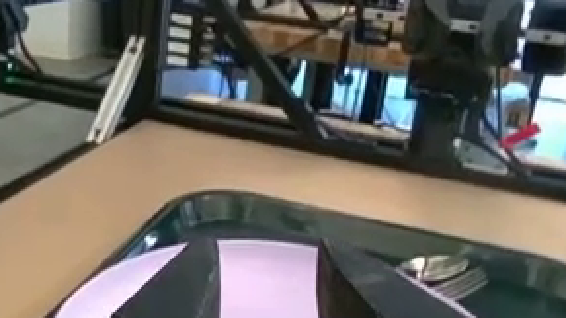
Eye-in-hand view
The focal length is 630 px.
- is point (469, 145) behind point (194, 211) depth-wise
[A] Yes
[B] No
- A
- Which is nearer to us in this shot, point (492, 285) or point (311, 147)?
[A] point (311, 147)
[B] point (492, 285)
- B
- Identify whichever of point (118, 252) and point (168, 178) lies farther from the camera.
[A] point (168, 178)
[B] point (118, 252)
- A
